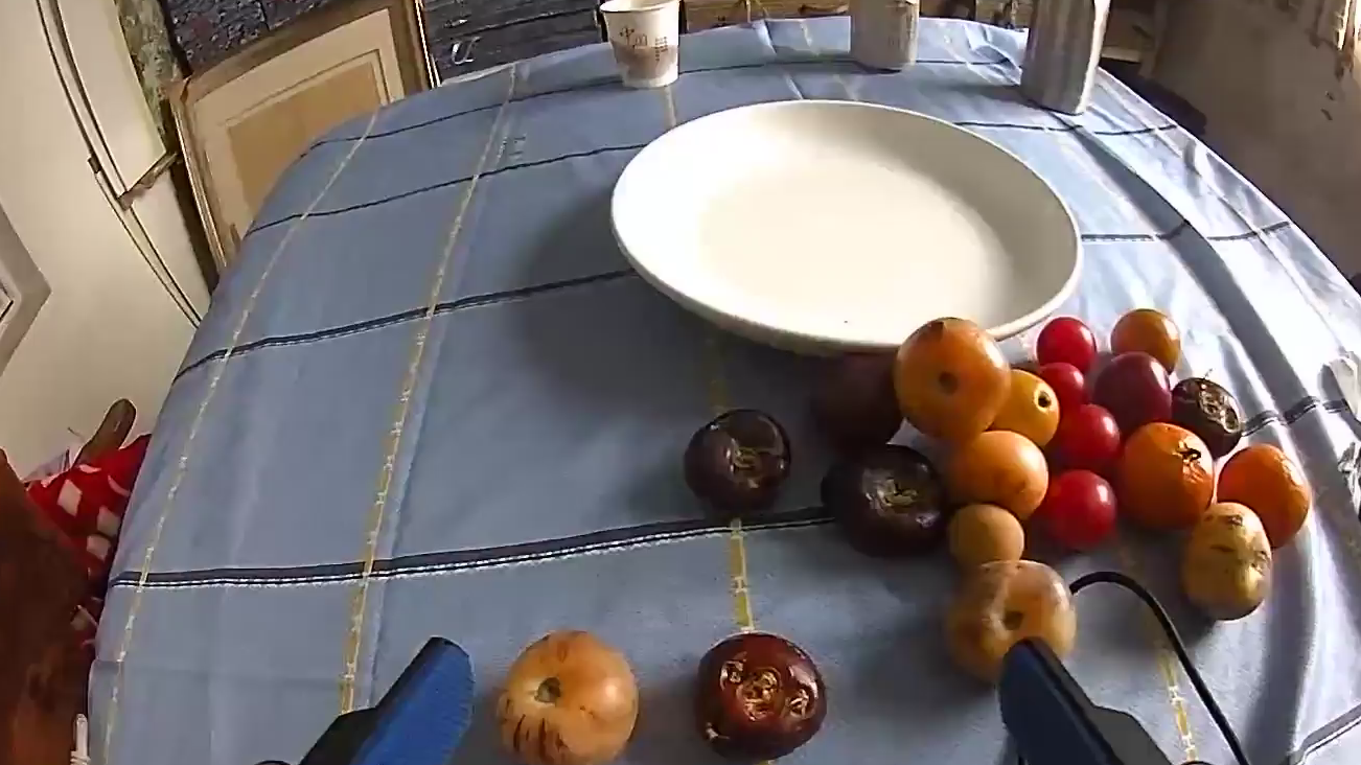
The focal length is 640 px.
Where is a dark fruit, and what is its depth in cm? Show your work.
Position in the image: (760, 695)
Edges: (695, 696), (826, 696)
Apparent span = 826 - 695 = 131 px
True span ≈ 4.0 cm
Distance = focal length × true span / apparent span = 640 × 4.0 / 131 = 19.5 cm
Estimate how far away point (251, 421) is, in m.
0.290
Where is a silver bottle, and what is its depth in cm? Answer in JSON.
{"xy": [1068, 10], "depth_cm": 40.2}
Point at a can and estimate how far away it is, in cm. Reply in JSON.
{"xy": [887, 21], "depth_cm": 47.6}
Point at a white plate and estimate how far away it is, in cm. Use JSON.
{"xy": [1037, 270], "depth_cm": 30.4}
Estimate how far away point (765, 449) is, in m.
0.243
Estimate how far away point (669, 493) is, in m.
0.256
